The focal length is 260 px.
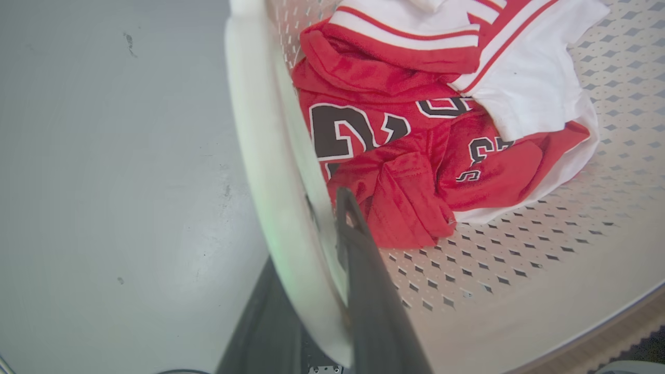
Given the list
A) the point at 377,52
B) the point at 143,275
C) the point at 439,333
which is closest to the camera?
the point at 439,333

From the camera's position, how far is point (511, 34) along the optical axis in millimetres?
195

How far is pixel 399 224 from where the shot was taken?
21.3cm

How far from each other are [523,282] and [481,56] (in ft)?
0.549

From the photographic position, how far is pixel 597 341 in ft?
0.376

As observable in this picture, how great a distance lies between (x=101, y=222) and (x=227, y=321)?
6.11 inches

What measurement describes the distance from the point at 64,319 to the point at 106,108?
21.5cm

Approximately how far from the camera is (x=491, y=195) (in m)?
0.223

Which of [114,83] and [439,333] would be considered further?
[114,83]

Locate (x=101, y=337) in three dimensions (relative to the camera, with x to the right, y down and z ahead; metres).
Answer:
(-0.234, 0.164, 0.246)

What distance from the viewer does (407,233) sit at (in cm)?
21.2

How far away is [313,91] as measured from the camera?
0.216m

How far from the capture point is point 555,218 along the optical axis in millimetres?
204

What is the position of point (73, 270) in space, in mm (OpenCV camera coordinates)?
(-249, 90, 235)

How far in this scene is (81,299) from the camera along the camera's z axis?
0.783 feet

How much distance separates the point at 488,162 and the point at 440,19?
0.121 m

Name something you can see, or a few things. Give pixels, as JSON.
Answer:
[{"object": "white side handle", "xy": [260, 156]}]

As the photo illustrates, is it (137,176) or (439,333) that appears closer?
(439,333)
